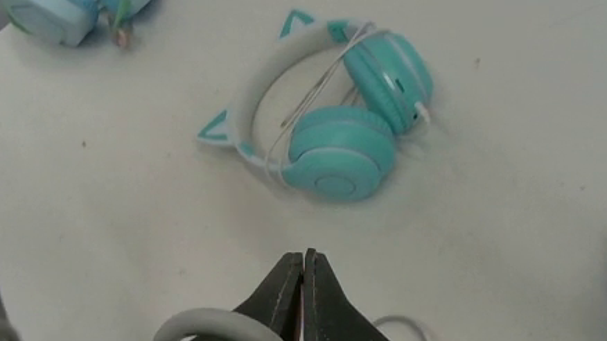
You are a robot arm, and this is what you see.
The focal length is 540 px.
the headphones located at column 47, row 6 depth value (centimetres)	55.0
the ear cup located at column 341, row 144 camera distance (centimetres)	41.4
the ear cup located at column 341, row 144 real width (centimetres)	8.4
